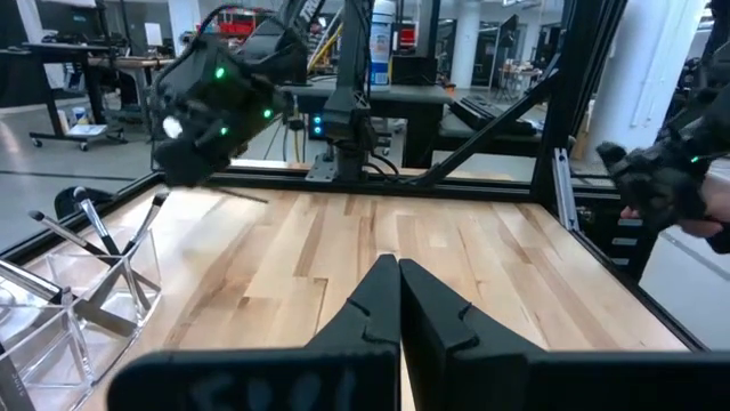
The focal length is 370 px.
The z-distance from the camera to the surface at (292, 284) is 42 cm.
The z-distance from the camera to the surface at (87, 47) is 343 cm.
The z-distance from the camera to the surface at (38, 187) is 271 cm.
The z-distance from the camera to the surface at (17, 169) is 301 cm.
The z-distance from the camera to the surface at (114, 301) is 33 cm.
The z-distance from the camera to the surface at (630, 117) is 364 cm.
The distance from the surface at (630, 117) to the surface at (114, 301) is 447 cm.
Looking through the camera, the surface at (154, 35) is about 410 cm away.
